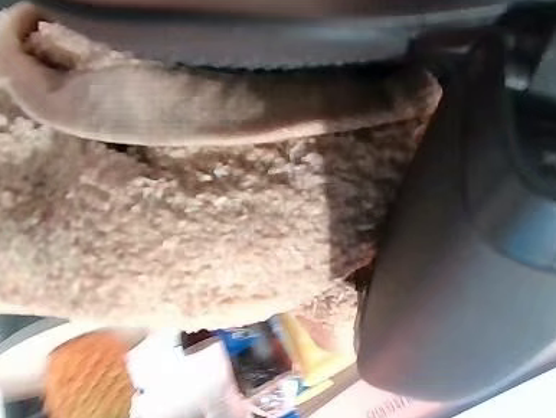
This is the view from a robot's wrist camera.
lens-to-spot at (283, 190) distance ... 3 inches
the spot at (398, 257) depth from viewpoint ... 3 inches
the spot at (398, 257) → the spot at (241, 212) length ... 1 inch
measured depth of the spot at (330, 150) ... 3 inches
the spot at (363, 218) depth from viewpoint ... 3 inches
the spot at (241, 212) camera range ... 3 inches
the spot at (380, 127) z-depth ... 3 inches
